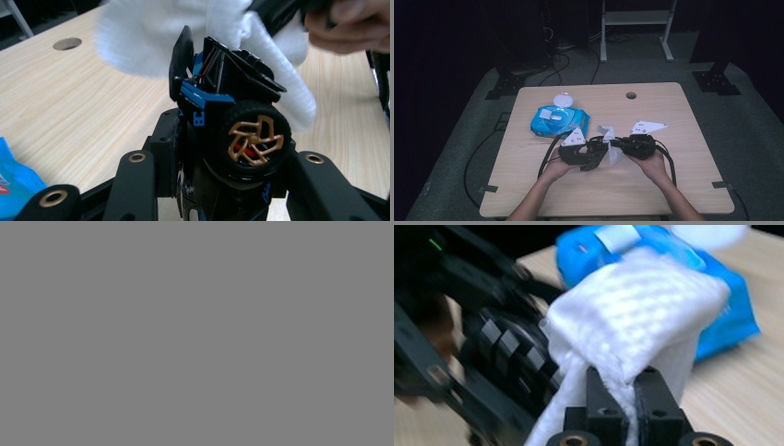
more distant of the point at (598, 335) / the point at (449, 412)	The point at (449, 412)
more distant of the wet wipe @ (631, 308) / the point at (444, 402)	The point at (444, 402)
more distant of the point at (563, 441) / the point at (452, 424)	The point at (452, 424)
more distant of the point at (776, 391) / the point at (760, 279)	The point at (760, 279)
